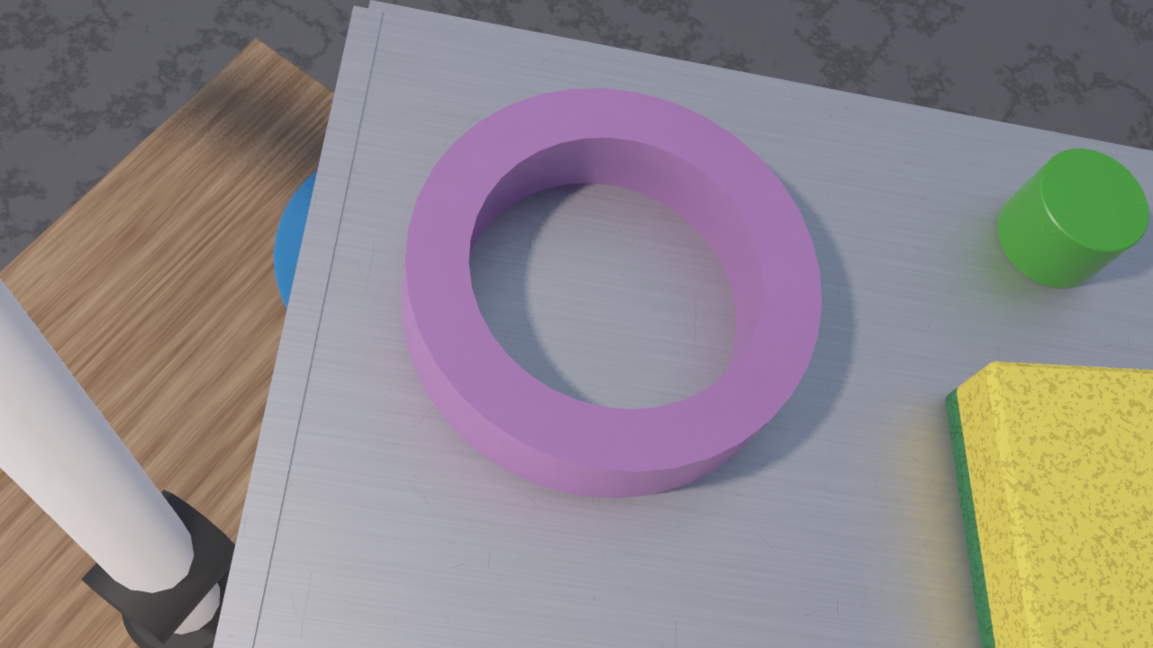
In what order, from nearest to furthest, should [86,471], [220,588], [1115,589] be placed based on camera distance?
[1115,589] → [86,471] → [220,588]

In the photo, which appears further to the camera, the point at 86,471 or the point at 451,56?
the point at 86,471

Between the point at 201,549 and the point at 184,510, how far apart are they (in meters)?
0.021

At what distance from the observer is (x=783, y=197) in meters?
0.318

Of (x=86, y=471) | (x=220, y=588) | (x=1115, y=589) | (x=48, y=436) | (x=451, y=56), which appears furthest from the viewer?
(x=220, y=588)

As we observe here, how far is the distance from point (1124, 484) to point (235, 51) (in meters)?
1.722

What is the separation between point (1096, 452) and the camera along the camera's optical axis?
0.301 metres

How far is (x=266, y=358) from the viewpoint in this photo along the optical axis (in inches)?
31.18

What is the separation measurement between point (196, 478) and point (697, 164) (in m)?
0.532

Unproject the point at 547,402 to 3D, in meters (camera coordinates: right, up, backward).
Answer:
(-0.007, -0.019, -0.283)

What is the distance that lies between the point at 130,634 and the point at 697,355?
49.0cm

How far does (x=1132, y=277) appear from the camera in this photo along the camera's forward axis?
1.173ft

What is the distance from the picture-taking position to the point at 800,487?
1.023 ft

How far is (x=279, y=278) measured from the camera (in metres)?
0.792

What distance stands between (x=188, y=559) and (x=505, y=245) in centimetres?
34.5

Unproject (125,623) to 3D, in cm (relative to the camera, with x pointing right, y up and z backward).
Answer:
(-25.8, -17.1, -68.1)

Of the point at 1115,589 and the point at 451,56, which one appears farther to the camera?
the point at 451,56

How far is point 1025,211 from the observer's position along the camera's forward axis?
1.117 ft

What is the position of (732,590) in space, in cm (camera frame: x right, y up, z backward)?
(3.9, -6.7, -29.7)

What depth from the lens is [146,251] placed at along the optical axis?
807 mm

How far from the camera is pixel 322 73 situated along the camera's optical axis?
72.24 inches

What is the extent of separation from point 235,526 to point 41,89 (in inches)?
48.70
